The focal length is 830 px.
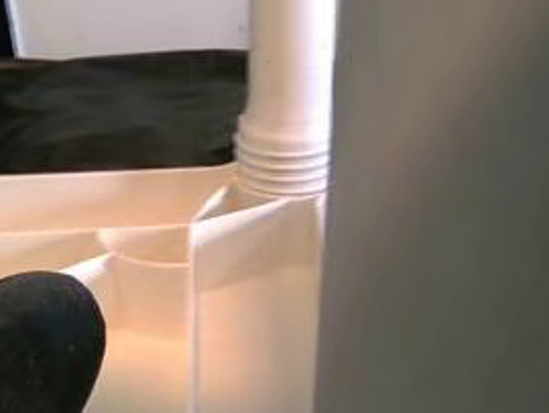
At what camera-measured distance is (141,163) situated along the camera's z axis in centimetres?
41.3

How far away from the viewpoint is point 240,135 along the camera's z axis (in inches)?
14.03

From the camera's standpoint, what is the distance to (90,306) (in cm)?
10.1

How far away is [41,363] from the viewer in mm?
80

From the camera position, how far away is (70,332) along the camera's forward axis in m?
0.09

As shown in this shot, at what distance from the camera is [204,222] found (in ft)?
0.94

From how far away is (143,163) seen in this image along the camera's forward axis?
413 mm

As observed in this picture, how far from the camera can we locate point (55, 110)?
513mm

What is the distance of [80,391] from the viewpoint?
8.9 centimetres
